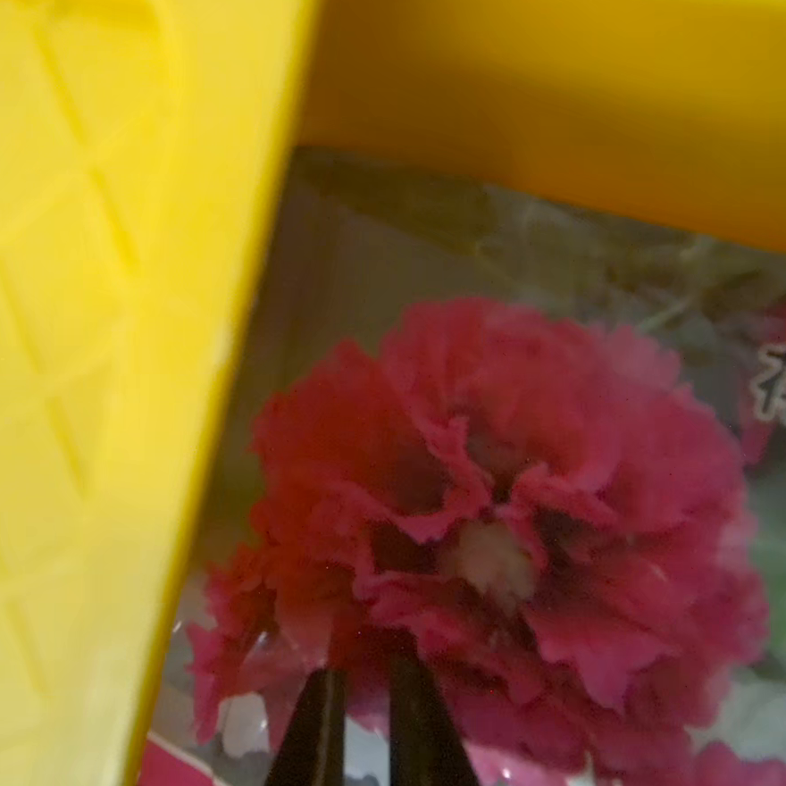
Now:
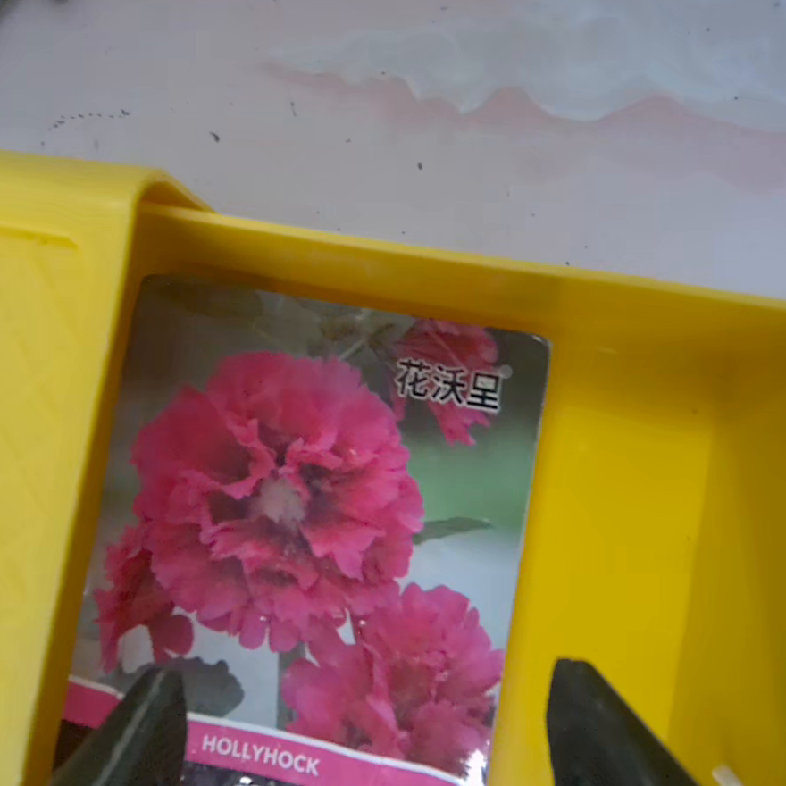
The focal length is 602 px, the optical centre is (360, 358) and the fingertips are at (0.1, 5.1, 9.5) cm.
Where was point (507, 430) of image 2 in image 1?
out of view
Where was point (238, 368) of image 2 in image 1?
[440, 323]
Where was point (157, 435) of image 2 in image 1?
[295, 415]
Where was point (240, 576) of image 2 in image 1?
[412, 659]
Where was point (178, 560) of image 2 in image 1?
[315, 614]
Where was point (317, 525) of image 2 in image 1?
[553, 613]
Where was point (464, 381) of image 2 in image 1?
out of view
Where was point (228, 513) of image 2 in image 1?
[401, 560]
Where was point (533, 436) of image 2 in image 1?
out of view
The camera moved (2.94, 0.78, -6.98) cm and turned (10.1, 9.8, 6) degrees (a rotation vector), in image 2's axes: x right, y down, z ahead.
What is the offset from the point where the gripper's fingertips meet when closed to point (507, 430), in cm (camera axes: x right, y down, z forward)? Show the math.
Match in image 1: out of view, so can't triangulate
Depth by eye ≈ 15.2 cm
Right of the camera = (x - centre x) · depth / focal length = (507 - 360) · 15.2 / 602 = 3.7 cm
Down from the camera = (y - centre y) · depth / focal length = (430 - 358) · 15.2 / 602 = 1.8 cm
From the fingertips = (right, down, depth) - fingertips = (3.7, 1.8, 15.2) - (0.1, 5.1, 9.5) = (3.6, -3.3, 5.7) cm
Is that point where the fingertips would close? no
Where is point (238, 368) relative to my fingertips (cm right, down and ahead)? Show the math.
Match in image 1: (440, 323)
Lens distortion: small
Corrected for the turn = (440, 323) rotated by (-10.1, -9.8, -6) degrees = (338, 427)
Parallax in x = 338 - 238 = 100 px
Pixels from centre = 338 - 360 = -22 px
Depth = (focal length · move right - pixels from centre · move ahead) / parallax = (602 · 2.94 - (-22) · (-6.98)) / 100 = (1769.88 - 153.56) / 100 = 1616.32 / 100 = 16.2 cm
Right of the camera = (x - centre x) · depth / focal length = (238 - 360) · 16.2 / 602 = -3.3 cm
Down from the camera = (y - centre y) · depth / focal length = (368 - 358) · 16.2 / 602 = 0.3 cm
From the fingertips = (right, down, depth) - fingertips = (-3.3, 0.3, 16.2) - (0.1, 5.1, 9.5) = (-3.4, -4.8, 6.7) cm
Is that point where the fingertips would close? no
